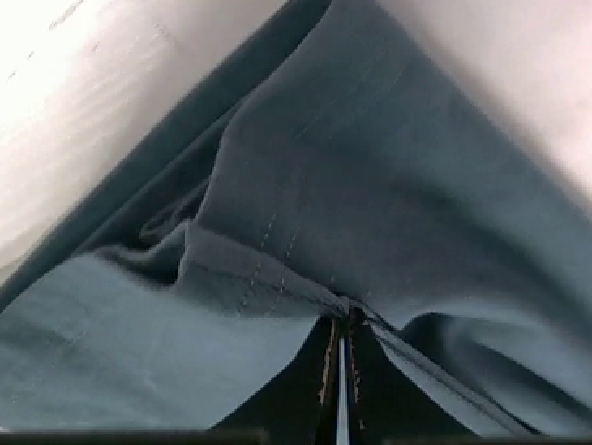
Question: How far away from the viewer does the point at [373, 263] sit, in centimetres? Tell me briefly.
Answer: The estimated depth of the point at [373, 263] from the camera is 15.7 cm.

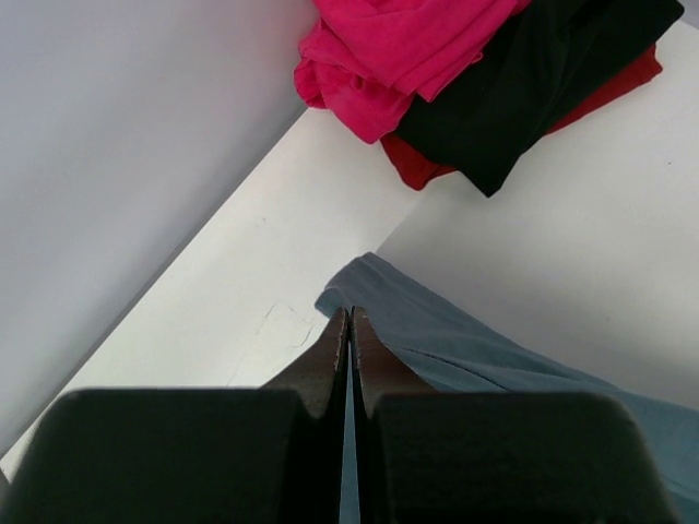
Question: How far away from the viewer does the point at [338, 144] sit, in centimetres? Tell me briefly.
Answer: The estimated depth of the point at [338, 144] from the camera is 38.9 cm.

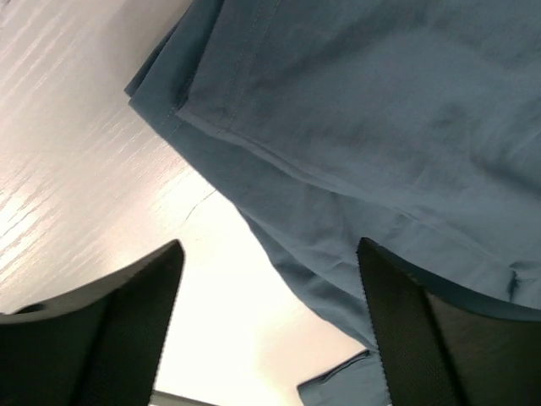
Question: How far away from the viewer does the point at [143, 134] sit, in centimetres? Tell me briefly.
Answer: The estimated depth of the point at [143, 134] from the camera is 16.6 cm.

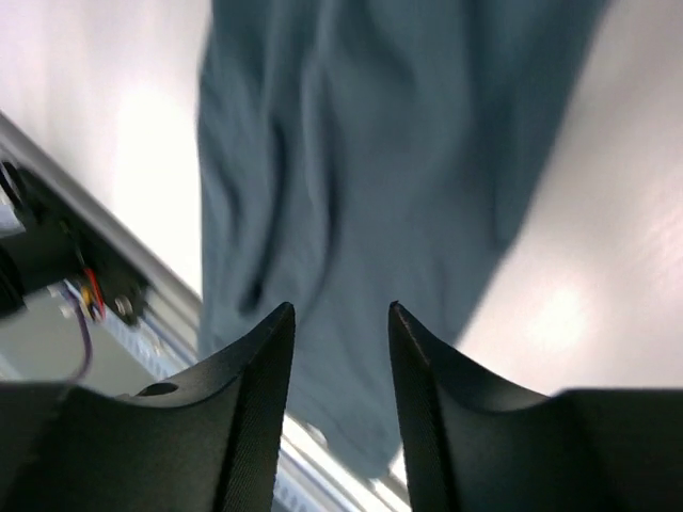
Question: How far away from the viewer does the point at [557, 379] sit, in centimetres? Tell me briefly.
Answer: The estimated depth of the point at [557, 379] from the camera is 21.1 cm.

